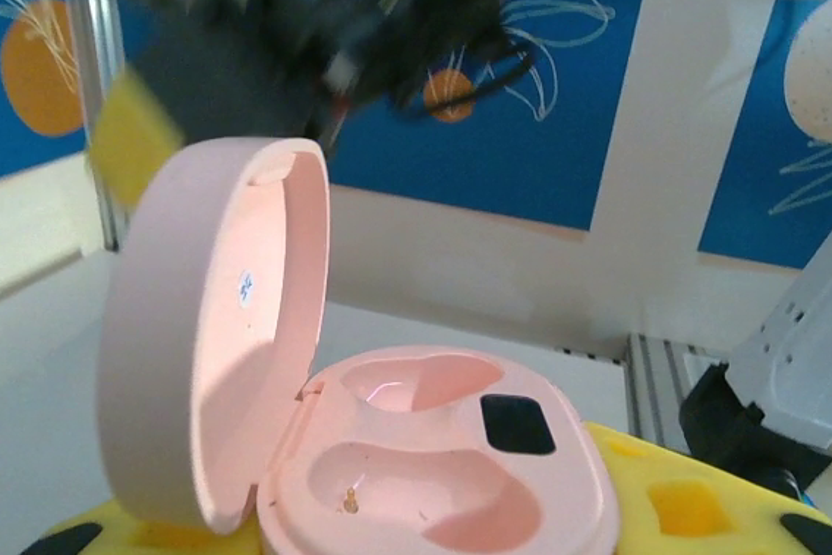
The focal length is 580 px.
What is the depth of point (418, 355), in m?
0.095
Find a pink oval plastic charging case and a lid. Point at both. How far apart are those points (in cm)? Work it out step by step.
Pink oval plastic charging case: pixel (407, 470), depth ≈ 6.7 cm
Lid: pixel (221, 406), depth ≈ 7.1 cm
Offset across the image ≈ 2.4 cm
Depth offset = 7.1 − 6.7 = 0.4 cm
Straight-line distance = √(offset across the image² + depth offset²) = √(2.4² + 0.4²) = 2.4 cm
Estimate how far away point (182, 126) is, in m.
0.195
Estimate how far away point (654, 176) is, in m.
0.647
